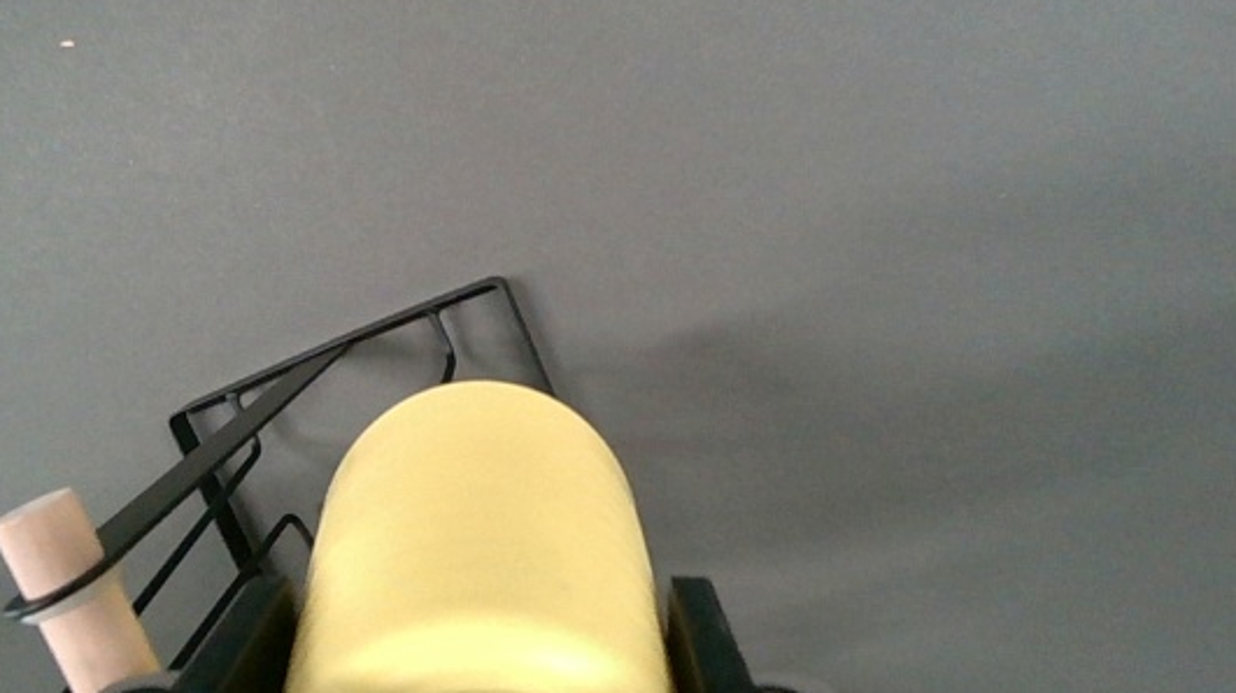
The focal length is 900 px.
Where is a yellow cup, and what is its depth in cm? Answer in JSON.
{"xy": [469, 647], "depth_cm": 11.3}
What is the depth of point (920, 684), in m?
0.34
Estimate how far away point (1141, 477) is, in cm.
31.5
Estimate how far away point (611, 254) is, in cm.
31.4
